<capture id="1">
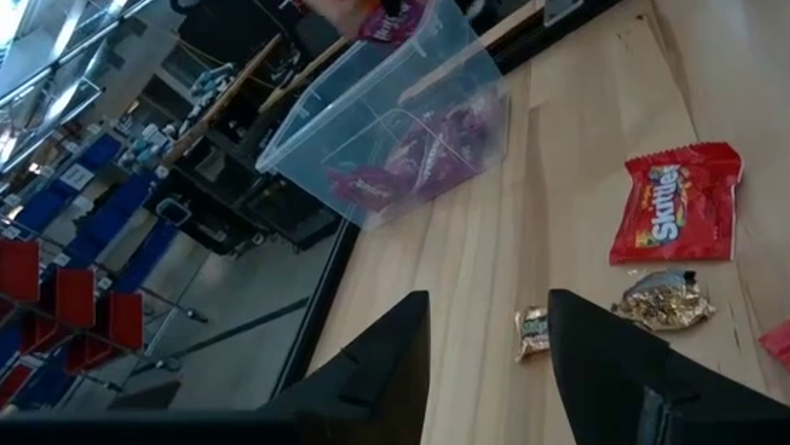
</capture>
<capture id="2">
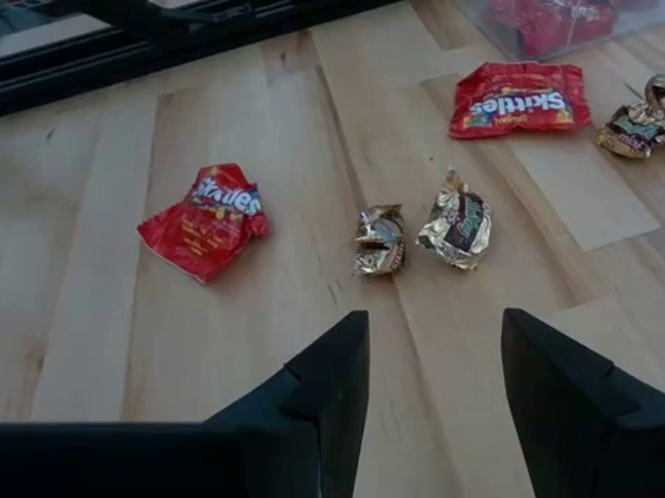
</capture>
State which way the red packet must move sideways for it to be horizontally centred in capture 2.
Right.
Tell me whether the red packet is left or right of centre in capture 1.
Right.
